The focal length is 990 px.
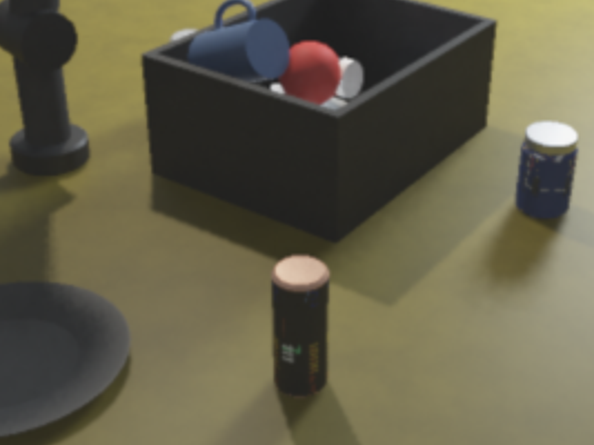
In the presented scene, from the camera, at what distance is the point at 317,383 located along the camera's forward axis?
0.97 m

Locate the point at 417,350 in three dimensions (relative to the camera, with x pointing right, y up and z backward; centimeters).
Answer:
(12.8, -13.3, -103.1)

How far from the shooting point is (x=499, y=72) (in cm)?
165.8

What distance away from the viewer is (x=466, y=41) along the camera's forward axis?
132.6 cm

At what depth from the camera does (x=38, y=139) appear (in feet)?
4.41

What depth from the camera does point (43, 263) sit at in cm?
117.8

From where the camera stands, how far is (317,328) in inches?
36.64

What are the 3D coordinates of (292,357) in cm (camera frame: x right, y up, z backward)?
(-0.1, -12.6, -94.4)

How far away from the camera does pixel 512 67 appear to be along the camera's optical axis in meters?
1.68

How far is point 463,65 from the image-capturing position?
4.412 feet

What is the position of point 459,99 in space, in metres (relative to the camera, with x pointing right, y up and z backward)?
(0.229, 0.173, -1.367)

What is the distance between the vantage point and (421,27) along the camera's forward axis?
145.8 centimetres
